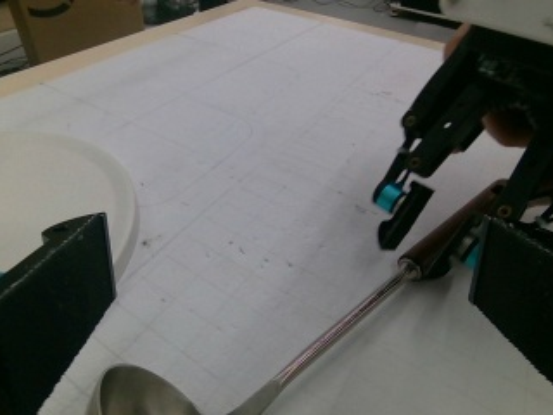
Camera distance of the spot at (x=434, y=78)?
The depth is 19.9 centimeters.
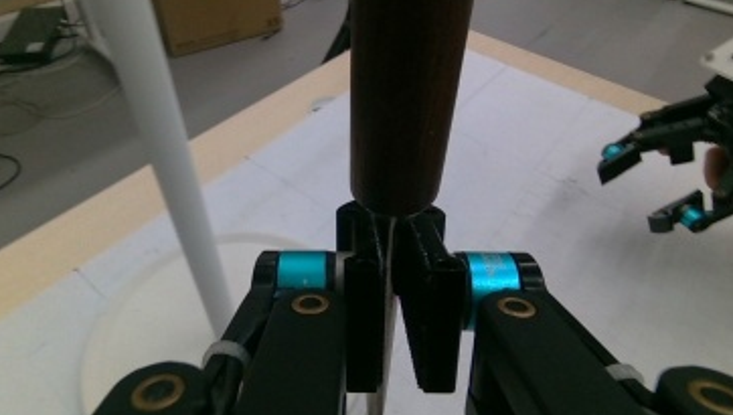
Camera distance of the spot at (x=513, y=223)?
The depth is 45.1 centimeters.
